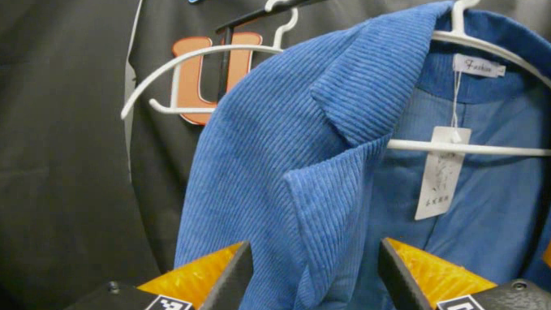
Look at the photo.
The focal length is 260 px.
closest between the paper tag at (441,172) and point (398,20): point (398,20)
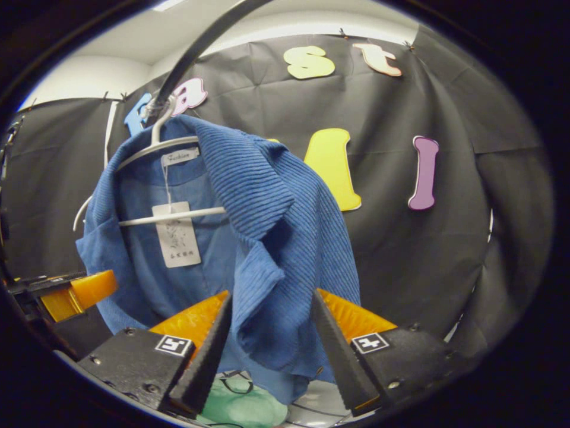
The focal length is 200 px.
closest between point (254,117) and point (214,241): point (214,241)
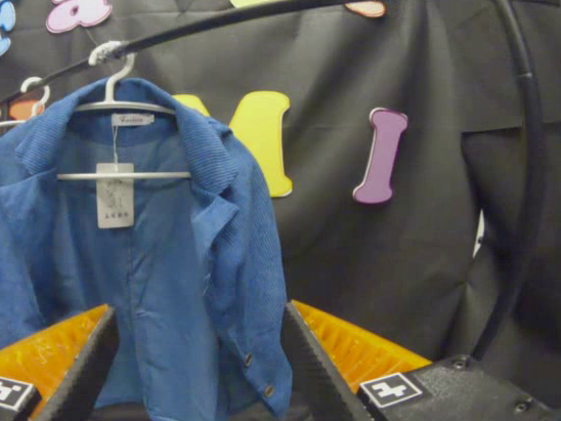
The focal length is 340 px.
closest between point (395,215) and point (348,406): point (348,406)
